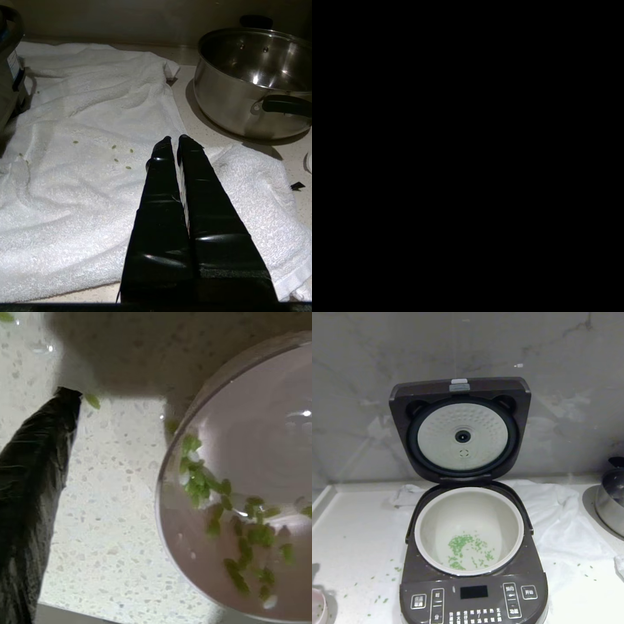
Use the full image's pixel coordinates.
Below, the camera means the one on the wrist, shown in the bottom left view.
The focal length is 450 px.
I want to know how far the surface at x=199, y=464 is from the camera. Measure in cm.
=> 20.0 centimetres.
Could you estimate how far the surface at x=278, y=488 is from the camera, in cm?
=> 20.5 centimetres.
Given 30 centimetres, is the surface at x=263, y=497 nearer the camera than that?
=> Yes.
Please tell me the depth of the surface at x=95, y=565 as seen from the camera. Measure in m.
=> 0.242 metres.
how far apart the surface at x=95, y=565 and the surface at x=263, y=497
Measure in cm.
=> 9.8 centimetres.
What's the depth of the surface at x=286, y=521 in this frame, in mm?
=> 209 millimetres.
